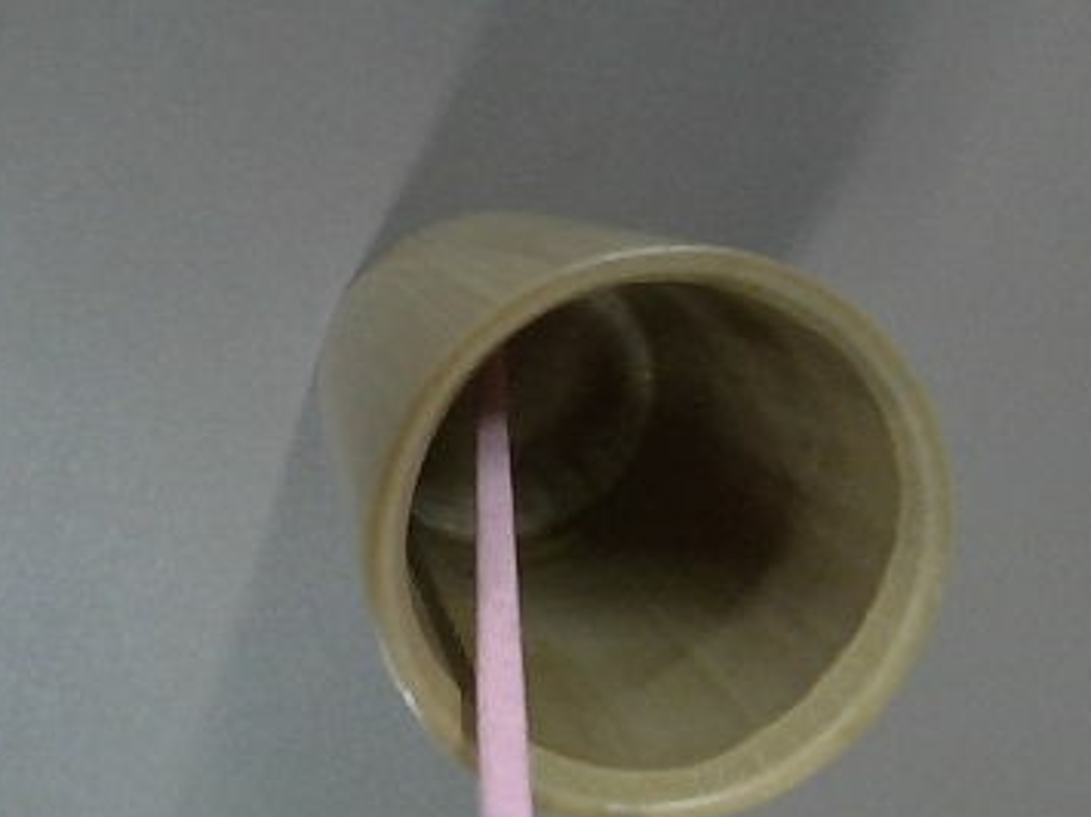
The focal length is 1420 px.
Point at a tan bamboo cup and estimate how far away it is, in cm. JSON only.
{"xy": [677, 486], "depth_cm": 27.6}
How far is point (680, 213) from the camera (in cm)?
31.5
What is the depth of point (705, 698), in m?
0.216
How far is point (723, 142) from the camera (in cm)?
31.3
